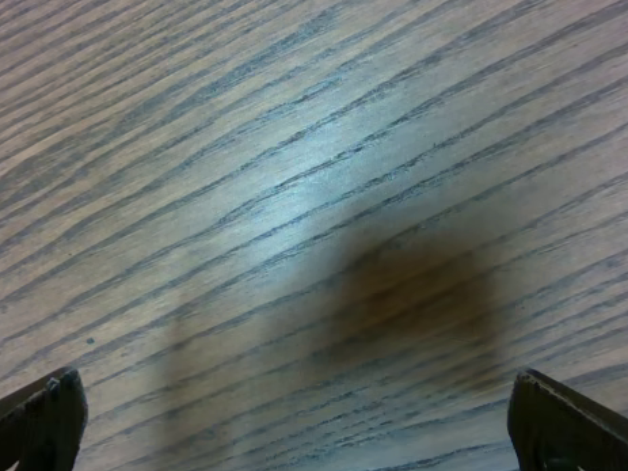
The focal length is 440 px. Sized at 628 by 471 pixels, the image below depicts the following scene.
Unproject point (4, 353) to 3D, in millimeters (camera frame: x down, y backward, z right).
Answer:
(40, -142, -104)

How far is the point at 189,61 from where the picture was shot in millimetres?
133

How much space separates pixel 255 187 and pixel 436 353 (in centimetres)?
7.1

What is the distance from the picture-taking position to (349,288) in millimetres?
129

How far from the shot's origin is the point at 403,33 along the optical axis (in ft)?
0.413

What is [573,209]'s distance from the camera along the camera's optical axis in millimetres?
122

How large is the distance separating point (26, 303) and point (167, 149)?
7.0cm

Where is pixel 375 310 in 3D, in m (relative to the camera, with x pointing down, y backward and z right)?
(0.022, -0.128, 0.017)

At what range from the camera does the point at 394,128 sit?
0.127 meters

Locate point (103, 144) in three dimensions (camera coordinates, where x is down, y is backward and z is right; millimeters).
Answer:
(-29, -137, -67)

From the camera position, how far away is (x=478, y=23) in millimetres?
124

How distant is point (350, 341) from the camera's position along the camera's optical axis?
0.424 feet

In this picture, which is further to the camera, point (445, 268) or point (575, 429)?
point (445, 268)

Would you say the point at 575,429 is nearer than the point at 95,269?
Yes

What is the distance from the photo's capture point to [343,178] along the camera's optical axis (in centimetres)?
12.9

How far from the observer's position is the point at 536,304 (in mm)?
124

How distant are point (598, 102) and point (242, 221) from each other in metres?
0.104

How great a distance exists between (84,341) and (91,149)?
62 millimetres

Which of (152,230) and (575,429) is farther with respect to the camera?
(152,230)

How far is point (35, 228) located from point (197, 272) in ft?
0.189

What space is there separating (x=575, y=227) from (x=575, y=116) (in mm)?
30
